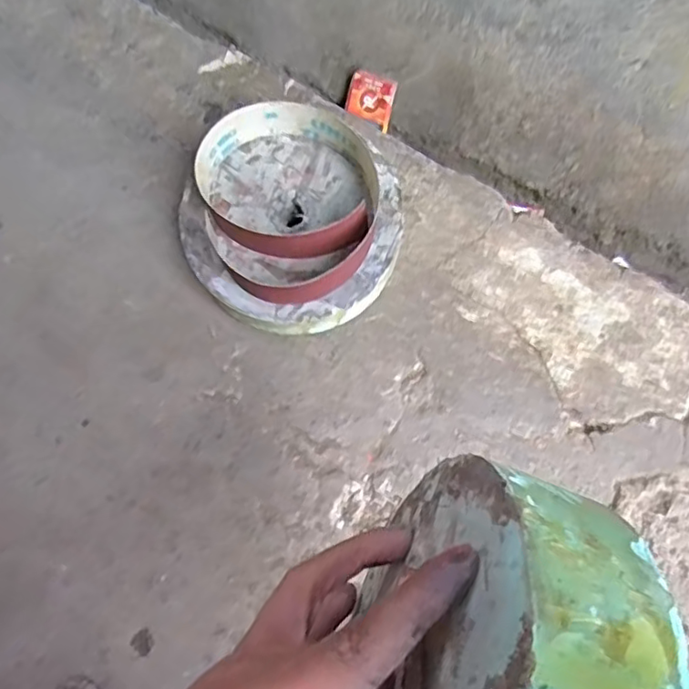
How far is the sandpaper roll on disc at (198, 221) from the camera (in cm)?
43.2
